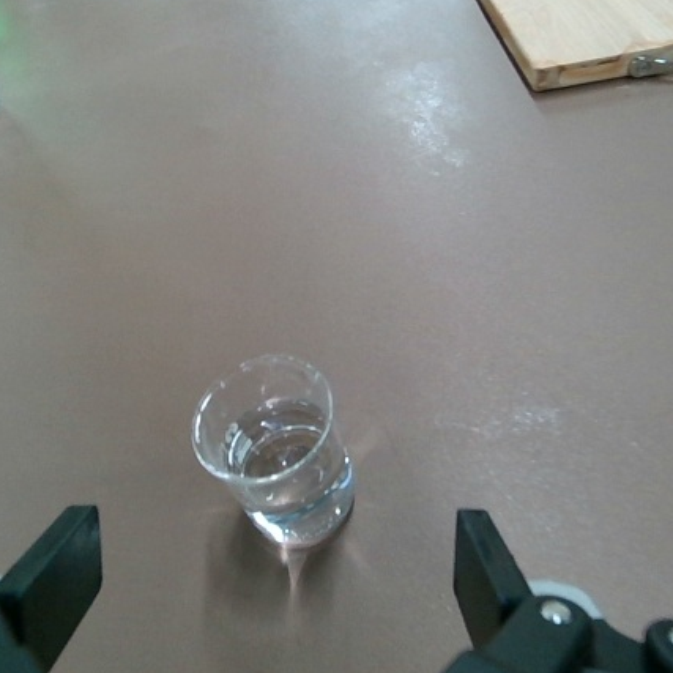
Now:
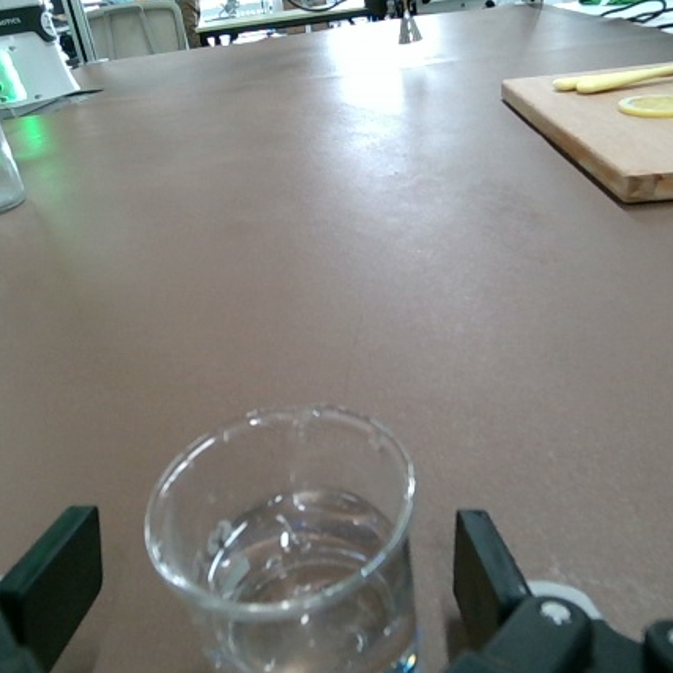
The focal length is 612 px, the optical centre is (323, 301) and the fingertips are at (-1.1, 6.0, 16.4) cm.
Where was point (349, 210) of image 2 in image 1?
[301, 109]
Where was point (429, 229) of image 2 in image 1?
[370, 130]
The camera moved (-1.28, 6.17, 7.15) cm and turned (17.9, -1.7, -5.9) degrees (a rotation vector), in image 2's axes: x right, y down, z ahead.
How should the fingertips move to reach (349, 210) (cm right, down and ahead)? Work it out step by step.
In image 1: (301, 109)
Lens distortion: small
Without the rotation = (301, 109) rotated by (-17.9, 1.7, 5.9) degrees = (329, 306)
Disparity in y = 306 − 210 = 96 px
Pixels from centre = 306 − 301 = 5 px
Depth = (focal length × move down − pixels from centre × move ahead) ÷ disparity = (612 × 6.17 − 5 × 7.15) ÷ 96 = (3776.04 − 35.75) ÷ 96 = 3740.29 ÷ 96 = 39.0 cm
Right of the camera = (x − centre x) × depth ÷ focal length = (349 − 323) × 39.0 ÷ 612 = 1.7 cm
Down from the camera = (y − centre y) × depth ÷ focal length = (210 − 301) × 39.0 ÷ 612 = -5.8 cm
From the fingertips = (right, down, depth) − fingertips = (1.7, -5.8, 39.0) − (-1.1, 6.0, 16.4) = (2.8, -11.8, 22.6) cm
Between the fingers? no
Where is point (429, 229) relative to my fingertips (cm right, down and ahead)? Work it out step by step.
In image 1: (370, 130)
Lens distortion: small
Without the rotation = (370, 130) rotated by (-17.9, 1.7, 5.9) degrees = (394, 331)
Disparity in y = 331 − 229 = 102 px
Pixels from centre = 331 − 301 = 30 px
Depth = (focal length × move down − pixels from centre × move ahead) ÷ disparity = (612 × 6.17 − 30 × 7.15) ÷ 102 = (3776.04 − 214.5) ÷ 102 = 3561.54 ÷ 102 = 34.9 cm
Right of the camera = (x − centre x) × depth ÷ focal length = (429 − 323) × 34.9 ÷ 612 = 6.0 cm
Down from the camera = (y − centre y) × depth ÷ focal length = (229 − 301) × 34.9 ÷ 612 = -4.1 cm
From the fingertips = (right, down, depth) − fingertips = (6.0, -4.1, 34.9) − (-1.1, 6.0, 16.4) = (7.1, -10.1, 18.5) cm
Between the fingers? no
